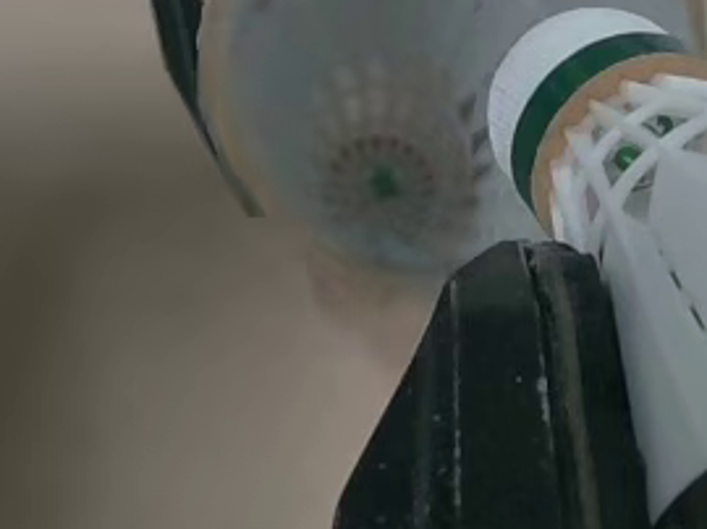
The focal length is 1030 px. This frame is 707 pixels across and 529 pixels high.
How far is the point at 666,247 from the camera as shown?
3.15 inches

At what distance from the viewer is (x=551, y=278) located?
0.075m

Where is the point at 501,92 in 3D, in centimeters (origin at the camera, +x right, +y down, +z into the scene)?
(1.8, -2.1, 12.6)

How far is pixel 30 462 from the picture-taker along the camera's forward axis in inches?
9.30

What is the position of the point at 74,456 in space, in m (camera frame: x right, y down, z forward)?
(-0.060, 0.041, 0.236)

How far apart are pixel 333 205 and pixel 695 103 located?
0.092 meters

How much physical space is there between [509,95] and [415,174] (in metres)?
0.052

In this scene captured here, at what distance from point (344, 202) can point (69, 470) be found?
9.8cm

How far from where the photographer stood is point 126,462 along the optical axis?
23.4 centimetres

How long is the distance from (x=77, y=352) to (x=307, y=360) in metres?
0.056

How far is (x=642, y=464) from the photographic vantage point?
0.212 feet

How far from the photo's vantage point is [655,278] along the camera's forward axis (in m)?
0.075

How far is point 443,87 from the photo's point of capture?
16.8cm

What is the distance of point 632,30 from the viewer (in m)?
0.115

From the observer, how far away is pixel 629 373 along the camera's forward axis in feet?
0.226

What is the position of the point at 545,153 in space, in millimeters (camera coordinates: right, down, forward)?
(20, -12, 107)
